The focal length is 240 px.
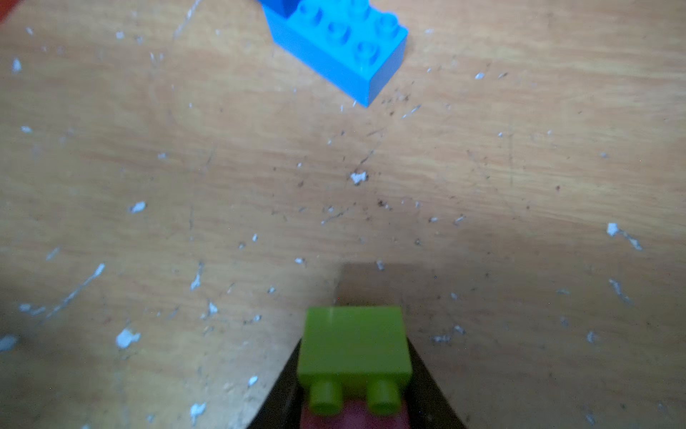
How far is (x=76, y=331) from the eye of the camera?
0.328 ft

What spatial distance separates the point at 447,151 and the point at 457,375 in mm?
92

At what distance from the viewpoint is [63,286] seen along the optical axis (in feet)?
0.341

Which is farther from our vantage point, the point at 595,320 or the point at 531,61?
the point at 531,61

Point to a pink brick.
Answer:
(354, 418)

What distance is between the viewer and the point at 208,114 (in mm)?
122

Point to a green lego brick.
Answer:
(354, 345)

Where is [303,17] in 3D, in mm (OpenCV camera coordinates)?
(-19, -83, 110)

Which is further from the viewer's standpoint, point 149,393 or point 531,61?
point 531,61

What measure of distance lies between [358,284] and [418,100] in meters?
0.091

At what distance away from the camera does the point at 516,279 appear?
0.104 metres

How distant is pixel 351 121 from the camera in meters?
0.121

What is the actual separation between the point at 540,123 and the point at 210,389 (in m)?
0.187

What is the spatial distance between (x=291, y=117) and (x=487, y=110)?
10.0cm

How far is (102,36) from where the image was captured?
0.133m

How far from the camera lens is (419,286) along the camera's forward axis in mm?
104

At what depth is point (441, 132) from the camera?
0.392 ft

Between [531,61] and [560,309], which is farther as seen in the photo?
[531,61]

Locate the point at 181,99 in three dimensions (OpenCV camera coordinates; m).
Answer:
(-0.085, -0.055, 0.124)
